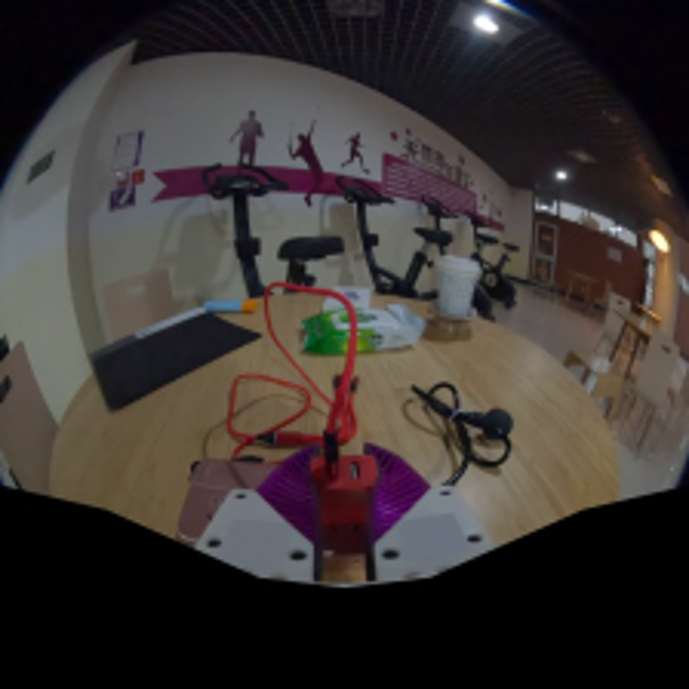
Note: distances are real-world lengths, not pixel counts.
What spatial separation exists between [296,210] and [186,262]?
0.990 meters

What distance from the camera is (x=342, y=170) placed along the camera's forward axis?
213.2 cm

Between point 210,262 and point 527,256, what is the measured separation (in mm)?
7409

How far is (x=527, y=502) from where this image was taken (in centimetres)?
16.8

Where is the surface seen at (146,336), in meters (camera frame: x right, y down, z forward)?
(-0.416, -0.014, 0.449)

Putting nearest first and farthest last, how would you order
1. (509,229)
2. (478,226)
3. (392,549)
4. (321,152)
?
(392,549) < (321,152) < (478,226) < (509,229)

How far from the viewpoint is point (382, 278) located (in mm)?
2195

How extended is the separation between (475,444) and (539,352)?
355 millimetres

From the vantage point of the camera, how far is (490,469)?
216 mm

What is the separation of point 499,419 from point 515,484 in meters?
0.075

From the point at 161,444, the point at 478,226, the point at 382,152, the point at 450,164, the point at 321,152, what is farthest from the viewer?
the point at 478,226

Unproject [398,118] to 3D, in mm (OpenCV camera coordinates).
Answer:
(627, -2645, 2257)

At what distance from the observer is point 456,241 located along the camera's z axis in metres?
3.847

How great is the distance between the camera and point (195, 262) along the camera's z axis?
1.637 m

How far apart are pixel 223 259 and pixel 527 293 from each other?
19.437 ft

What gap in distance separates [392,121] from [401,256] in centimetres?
171.8

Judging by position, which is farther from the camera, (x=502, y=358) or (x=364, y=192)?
(x=364, y=192)

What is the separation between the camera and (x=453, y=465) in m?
0.227

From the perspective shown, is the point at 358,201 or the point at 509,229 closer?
the point at 358,201

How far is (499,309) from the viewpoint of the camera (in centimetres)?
360.6

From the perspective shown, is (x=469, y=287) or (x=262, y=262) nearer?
(x=469, y=287)

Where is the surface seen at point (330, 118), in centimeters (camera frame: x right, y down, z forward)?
(-13.0, -205.1, 179.1)

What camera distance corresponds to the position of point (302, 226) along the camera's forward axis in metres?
2.114
